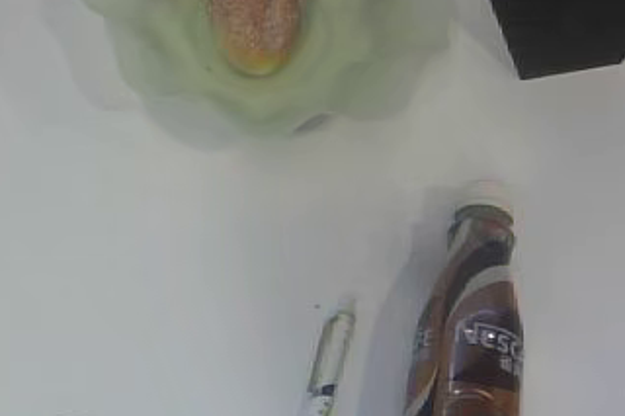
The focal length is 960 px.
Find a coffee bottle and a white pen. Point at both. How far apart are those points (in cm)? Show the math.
Coffee bottle: at (469, 336), depth: about 48.5 cm
White pen: at (334, 336), depth: about 53.1 cm
Gap across the image: about 6.5 cm
Depth gap = 53.1 - 48.5 = 4.6 cm
Total distance = sqrt(gap across the image^2 + depth gap^2) = sqrt(6.5^2 + 4.6^2) = 8.0 cm
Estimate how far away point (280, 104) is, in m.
0.592
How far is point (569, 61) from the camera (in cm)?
61.2
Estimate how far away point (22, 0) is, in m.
0.619
